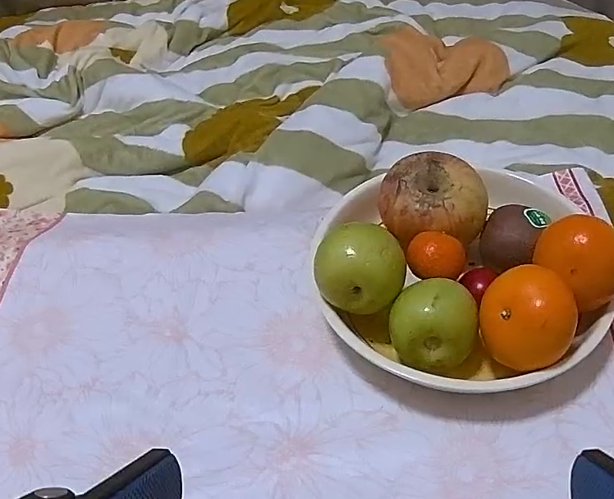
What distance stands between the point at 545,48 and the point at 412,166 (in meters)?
0.76

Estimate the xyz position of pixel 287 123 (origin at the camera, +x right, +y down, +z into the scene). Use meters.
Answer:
(-0.028, -0.172, 0.829)

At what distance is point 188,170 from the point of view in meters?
0.86

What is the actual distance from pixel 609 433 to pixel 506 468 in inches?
2.73

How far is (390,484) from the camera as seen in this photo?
318 mm

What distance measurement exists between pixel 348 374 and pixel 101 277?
0.21 meters

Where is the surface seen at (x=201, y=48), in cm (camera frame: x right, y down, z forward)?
(-21.3, -39.9, 116.1)

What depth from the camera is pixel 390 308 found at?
0.36 metres

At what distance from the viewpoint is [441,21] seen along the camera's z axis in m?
1.14

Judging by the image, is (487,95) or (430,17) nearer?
(487,95)

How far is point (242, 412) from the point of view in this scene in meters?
0.36

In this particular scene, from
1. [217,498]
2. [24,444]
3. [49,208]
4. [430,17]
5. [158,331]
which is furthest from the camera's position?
[430,17]

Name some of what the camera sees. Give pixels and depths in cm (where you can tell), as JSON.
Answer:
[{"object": "small mandarin", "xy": [435, 255], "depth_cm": 36.5}, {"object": "pink floral cloth", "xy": [240, 397], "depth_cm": 36.9}, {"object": "small red fruit", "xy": [478, 282]}, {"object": "red-brown apple", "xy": [433, 196], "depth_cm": 39.3}, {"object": "kiwi", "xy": [513, 235], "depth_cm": 38.7}]

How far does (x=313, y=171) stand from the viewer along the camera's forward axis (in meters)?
0.77

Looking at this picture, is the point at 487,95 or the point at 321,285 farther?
the point at 487,95

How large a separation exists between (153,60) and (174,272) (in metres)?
0.79

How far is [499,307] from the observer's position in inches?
12.76

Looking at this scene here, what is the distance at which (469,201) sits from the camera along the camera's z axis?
390mm
